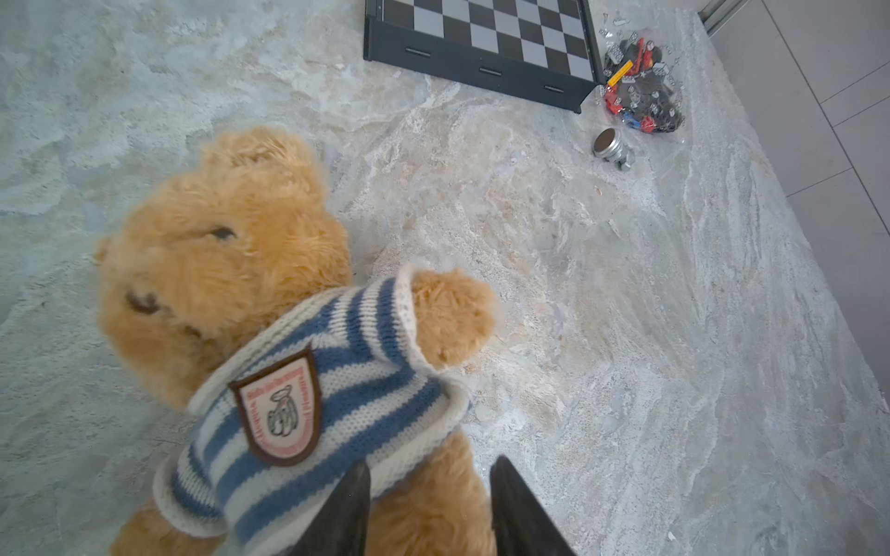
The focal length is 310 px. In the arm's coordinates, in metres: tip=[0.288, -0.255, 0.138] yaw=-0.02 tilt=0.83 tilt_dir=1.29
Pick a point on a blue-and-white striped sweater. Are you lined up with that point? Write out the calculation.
Blue-and-white striped sweater: at (337, 414)
Where the gripper would land if it went straight down: (373, 439)
Gap right in the picture ≈ -0.027 m
Gap up in the picture ≈ 0.016 m
Picture right, in the arm's axes = (cos(yaw), sin(yaw)) = (cos(-0.02), sin(-0.02)) = (1.000, -0.020)
Picture up, in the arm's axes = (-sin(yaw), cos(yaw)) = (0.020, 1.000)
Move = gap right × picture right + gap up × picture up = -0.027 × (1.000, -0.020) + 0.016 × (0.020, 1.000) = (-0.027, 0.017) m
Target = tip + move = (0.288, -0.255) + (-0.027, 0.017) = (0.261, -0.238) m
Length of the move = √((-0.027)² + 0.017²) = 0.032 m
Lined up (within 0.02 m)? 0.032 ≥ 0.02, so no
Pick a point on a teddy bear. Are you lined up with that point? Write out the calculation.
Teddy bear: at (216, 249)
Where the gripper would land if it went straight down: (373, 439)
Gap right in the picture ≈ -0.080 m
Gap up in the picture ≈ 0.076 m
Picture right, in the arm's axes = (cos(yaw), sin(yaw)) = (cos(-0.02), sin(-0.02)) = (1.000, -0.020)
Picture up, in the arm's axes = (-sin(yaw), cos(yaw)) = (0.020, 1.000)
Move = gap right × picture right + gap up × picture up = -0.080 × (1.000, -0.020) + 0.076 × (0.020, 1.000) = (-0.078, 0.078) m
Target = tip + move = (0.288, -0.255) + (-0.078, 0.078) = (0.210, -0.177) m
Length of the move = √((-0.078)² + 0.078²) = 0.110 m
Lined up (within 0.02 m)? 0.110 ≥ 0.02, so no
